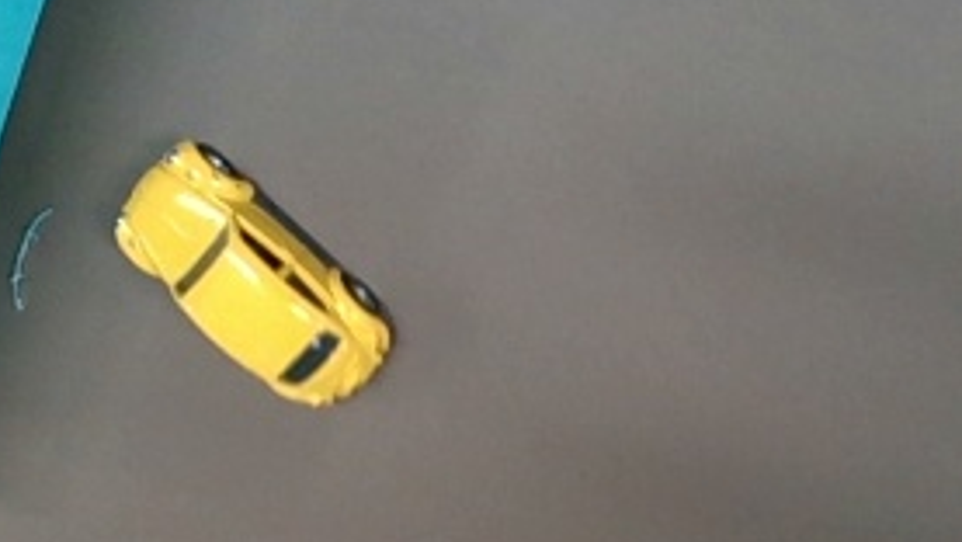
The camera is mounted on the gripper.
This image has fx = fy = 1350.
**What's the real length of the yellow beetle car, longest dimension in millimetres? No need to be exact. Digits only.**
106

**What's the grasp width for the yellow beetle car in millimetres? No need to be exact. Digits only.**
50

